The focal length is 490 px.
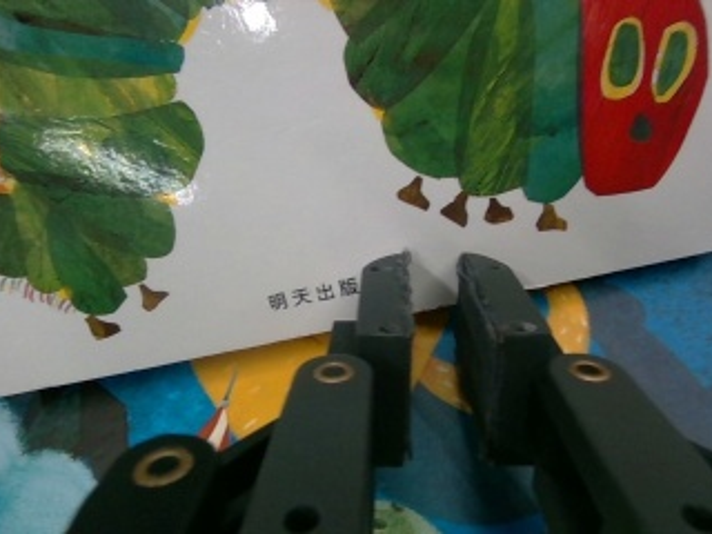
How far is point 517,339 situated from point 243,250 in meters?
0.052

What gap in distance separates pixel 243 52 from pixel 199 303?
4.7 cm

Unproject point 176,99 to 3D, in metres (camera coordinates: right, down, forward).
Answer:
(-0.035, -0.033, 0.098)

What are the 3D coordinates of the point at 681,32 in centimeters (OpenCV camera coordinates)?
(5.8, -4.2, 8.1)

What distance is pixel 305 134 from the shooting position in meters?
0.088

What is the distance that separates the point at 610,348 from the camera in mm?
101

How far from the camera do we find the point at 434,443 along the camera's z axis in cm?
9.9

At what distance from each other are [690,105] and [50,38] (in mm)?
121

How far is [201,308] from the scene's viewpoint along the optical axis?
9.6cm

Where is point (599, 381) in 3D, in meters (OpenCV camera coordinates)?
(0.033, 0.015, 0.062)

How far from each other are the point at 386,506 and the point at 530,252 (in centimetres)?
5.7

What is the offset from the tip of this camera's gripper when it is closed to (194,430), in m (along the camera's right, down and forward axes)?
(-0.054, 0.031, 0.001)

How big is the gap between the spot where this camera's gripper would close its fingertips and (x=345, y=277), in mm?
26

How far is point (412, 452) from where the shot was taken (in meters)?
0.098

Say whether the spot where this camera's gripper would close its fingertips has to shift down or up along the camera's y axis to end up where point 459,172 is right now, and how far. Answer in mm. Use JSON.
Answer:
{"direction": "up", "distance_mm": 24}

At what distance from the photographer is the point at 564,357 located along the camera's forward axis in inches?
2.67

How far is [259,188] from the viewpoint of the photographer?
0.090 m

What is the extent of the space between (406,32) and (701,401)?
0.091 metres

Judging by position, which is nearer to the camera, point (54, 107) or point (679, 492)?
point (679, 492)

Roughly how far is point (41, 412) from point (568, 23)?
0.146m

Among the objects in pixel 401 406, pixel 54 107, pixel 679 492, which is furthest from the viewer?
pixel 54 107

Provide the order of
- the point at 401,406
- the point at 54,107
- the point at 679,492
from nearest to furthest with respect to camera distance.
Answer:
the point at 679,492 < the point at 401,406 < the point at 54,107

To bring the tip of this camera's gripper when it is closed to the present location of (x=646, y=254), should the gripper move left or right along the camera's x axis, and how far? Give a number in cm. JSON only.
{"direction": "right", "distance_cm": 4.7}

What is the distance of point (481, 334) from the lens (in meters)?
0.075

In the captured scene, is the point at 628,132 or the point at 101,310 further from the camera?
the point at 101,310

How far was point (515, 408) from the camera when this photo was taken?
0.071 metres

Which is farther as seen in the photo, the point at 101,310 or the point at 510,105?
the point at 101,310
